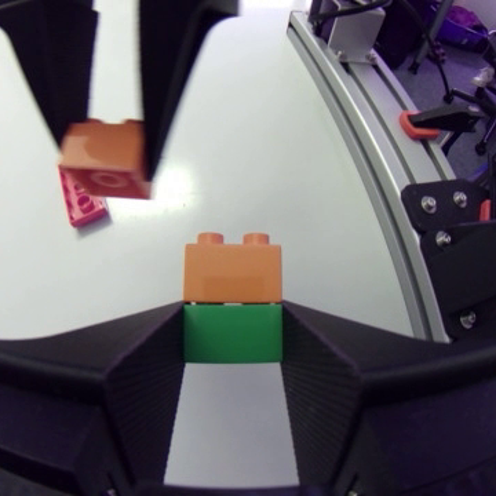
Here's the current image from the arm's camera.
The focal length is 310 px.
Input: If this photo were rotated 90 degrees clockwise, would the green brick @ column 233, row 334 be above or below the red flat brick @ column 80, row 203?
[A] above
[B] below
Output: [B] below
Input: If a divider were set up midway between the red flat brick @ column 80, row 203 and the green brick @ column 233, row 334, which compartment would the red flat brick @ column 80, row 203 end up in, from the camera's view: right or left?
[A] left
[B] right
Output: [A] left
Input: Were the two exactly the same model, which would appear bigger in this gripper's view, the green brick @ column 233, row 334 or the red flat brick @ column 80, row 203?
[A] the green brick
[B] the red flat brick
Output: [A] the green brick
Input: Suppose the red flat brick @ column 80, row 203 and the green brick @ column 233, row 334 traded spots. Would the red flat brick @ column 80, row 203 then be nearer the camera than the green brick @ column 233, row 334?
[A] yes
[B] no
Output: [A] yes
